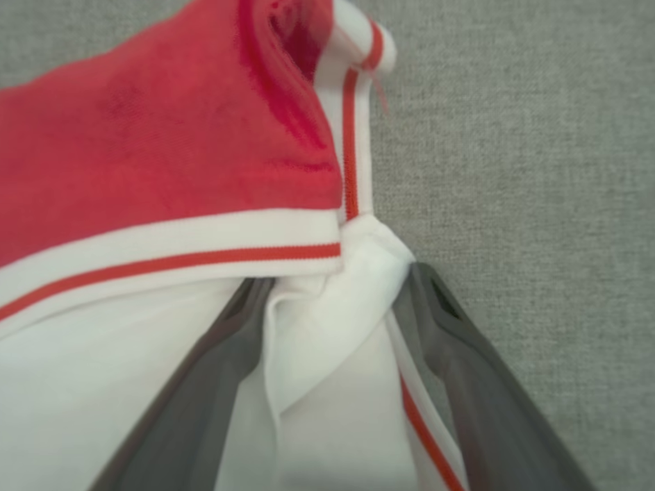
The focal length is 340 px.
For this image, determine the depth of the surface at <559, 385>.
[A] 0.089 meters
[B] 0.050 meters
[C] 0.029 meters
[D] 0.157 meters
A
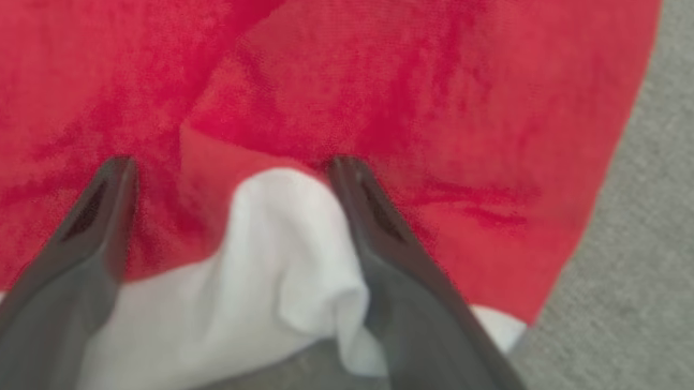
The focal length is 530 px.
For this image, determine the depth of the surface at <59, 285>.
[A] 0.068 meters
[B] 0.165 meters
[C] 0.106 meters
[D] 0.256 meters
A
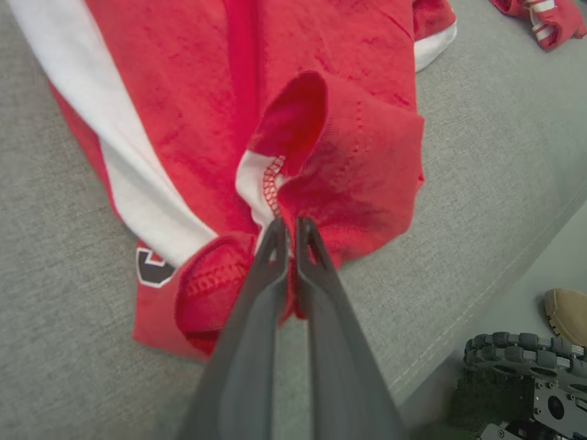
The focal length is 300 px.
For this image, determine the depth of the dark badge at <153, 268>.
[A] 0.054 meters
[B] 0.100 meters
B
